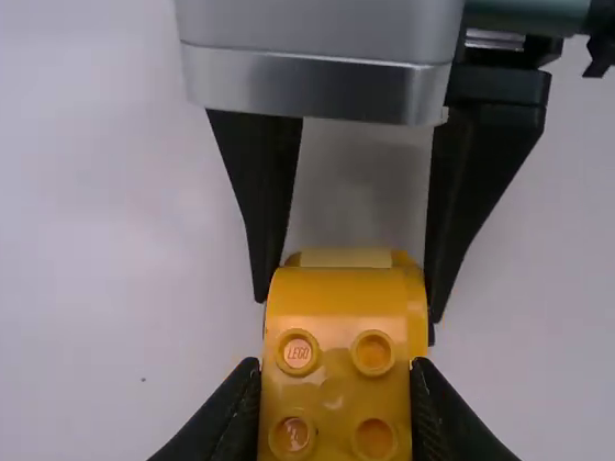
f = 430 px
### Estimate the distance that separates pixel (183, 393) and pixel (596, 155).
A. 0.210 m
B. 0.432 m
A

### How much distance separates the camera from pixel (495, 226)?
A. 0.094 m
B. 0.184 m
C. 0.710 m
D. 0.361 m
B

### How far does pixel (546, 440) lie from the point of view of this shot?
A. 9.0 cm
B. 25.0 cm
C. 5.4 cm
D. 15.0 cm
D

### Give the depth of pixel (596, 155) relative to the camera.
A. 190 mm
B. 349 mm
A

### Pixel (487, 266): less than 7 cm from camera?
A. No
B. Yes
A

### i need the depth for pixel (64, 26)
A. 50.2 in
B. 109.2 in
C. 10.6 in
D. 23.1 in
C

